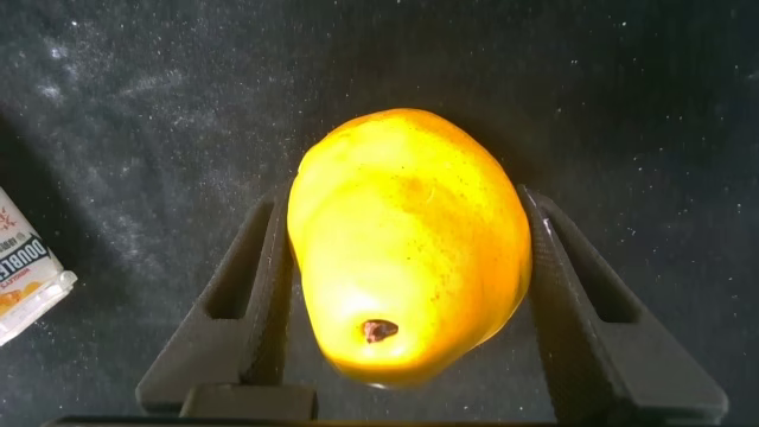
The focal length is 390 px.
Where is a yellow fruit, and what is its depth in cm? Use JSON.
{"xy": [409, 230], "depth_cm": 7.9}
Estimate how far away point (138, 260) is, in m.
0.138
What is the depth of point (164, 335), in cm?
15.4
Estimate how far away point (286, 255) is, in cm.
10.2
